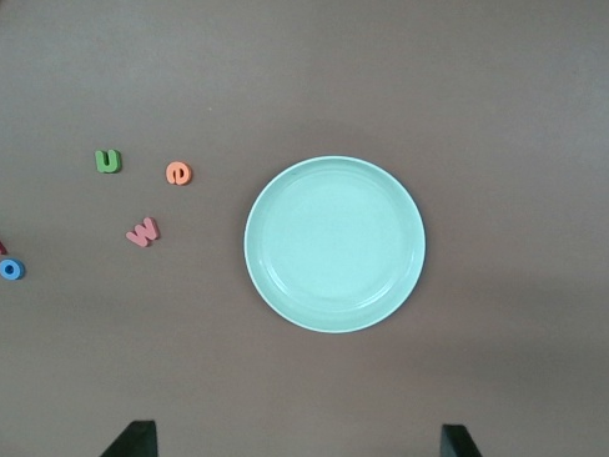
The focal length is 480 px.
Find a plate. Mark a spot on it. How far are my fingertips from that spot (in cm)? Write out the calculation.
Where the fingertips would meet: at (303, 435), depth ≈ 16.4 cm
Plate: at (333, 239), depth ≈ 55.2 cm
Forward = object depth − fingertip depth = 55.2 − 16.4 = 38.8 cm
Right of the fingertips ≈ 0.9 cm
Down from the fingertips ≈ -8.3 cm
Straight-line distance = √(forward² + right² + down²) = √(38.8² + 0.9² + (-8.3)²) = 39.7 cm
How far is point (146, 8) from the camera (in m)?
0.51
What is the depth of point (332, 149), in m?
0.53
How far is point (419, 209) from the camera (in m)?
0.55
